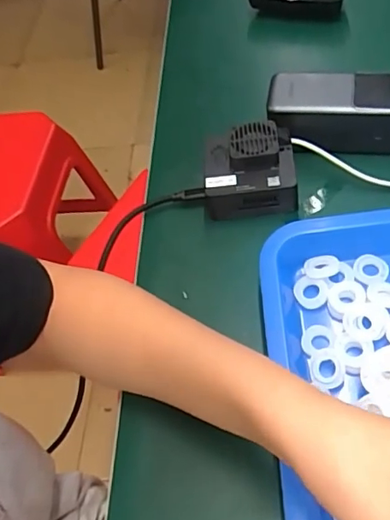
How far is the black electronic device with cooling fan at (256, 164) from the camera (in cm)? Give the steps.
Opposite edges: (251, 122), (251, 215)
Real size ≈ 7.9 cm
Size in the image = 215 - 122 = 93 px
Focal length ≈ 510 px
Distance = focal length * real size / size in the image = 510 * 7.9 / 93 = 43.3 cm
